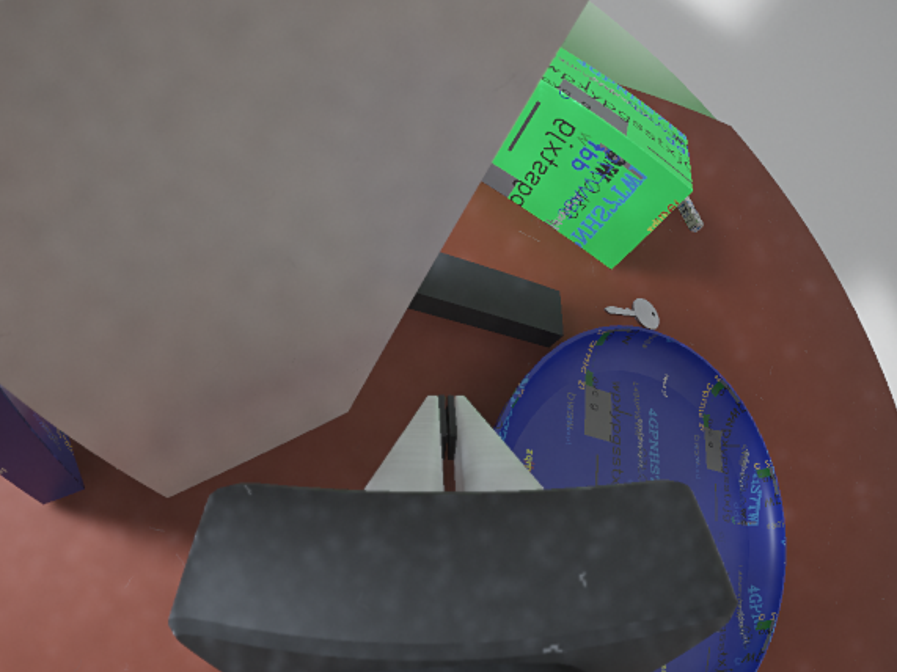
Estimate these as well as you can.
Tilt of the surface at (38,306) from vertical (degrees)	0 degrees
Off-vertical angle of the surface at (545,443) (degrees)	90 degrees
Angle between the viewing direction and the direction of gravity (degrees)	36 degrees
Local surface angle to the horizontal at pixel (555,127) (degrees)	90 degrees
